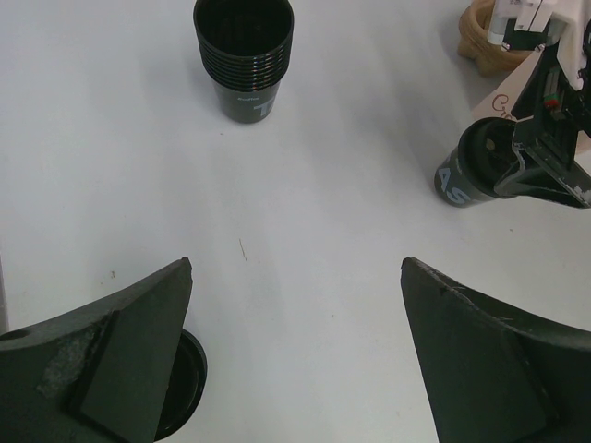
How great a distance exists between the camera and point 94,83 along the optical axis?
429 millimetres

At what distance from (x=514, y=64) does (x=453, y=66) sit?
0.256ft

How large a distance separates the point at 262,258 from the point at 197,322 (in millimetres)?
97

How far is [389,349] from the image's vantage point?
399 millimetres

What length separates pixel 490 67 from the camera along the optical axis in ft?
1.545

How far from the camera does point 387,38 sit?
499 mm

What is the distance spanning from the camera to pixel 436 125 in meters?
0.476

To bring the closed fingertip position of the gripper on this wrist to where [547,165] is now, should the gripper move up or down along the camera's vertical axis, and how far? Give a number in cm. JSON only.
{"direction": "up", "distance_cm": 6.1}

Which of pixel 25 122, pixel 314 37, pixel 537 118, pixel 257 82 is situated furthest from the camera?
pixel 314 37

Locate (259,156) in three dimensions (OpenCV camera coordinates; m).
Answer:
(-0.048, -0.082, 0.434)

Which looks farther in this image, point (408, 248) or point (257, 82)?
point (408, 248)

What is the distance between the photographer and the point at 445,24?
1.700ft

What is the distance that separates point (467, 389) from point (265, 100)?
352 millimetres

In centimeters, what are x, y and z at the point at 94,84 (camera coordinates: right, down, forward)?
(-24.5, -16.8, 42.9)

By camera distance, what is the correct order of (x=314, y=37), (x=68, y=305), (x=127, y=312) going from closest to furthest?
(x=127, y=312), (x=68, y=305), (x=314, y=37)

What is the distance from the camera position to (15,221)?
0.381 metres

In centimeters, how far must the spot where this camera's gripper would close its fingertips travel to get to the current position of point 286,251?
26.2

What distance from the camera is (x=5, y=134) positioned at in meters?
0.401

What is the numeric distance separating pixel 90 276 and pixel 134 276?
0.045 meters

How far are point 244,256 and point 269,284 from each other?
4.2cm

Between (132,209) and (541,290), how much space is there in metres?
0.496

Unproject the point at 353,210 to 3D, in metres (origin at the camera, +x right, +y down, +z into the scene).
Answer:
(0.065, -0.016, 0.432)

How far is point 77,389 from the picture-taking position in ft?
0.239

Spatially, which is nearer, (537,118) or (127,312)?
(127,312)

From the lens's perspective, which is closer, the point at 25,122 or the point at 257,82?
the point at 257,82

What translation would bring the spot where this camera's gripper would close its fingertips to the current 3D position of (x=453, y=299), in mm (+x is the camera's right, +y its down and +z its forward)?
(44, 3, -51)

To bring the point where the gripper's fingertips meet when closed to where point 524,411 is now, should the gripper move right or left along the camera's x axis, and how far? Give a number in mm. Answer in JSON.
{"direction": "right", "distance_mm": 46}
